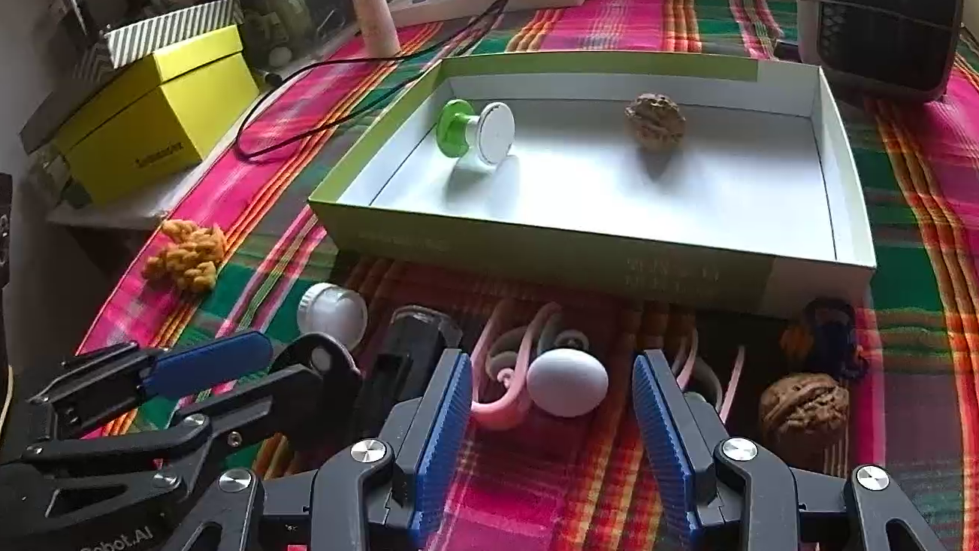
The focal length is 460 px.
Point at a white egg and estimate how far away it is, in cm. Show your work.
Position in the image: (566, 380)
Opposite edges: (527, 372), (606, 392)
Apparent size = sqrt((606 - 527)**2 + (392 - 372)**2) = 81 px
Physical size ~ 2.5 cm
Distance = focal length * physical size / apparent size = 460 * 2.5 / 81 = 14.2 cm
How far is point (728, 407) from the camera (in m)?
0.125
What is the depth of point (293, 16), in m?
0.482
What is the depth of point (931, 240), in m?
0.162
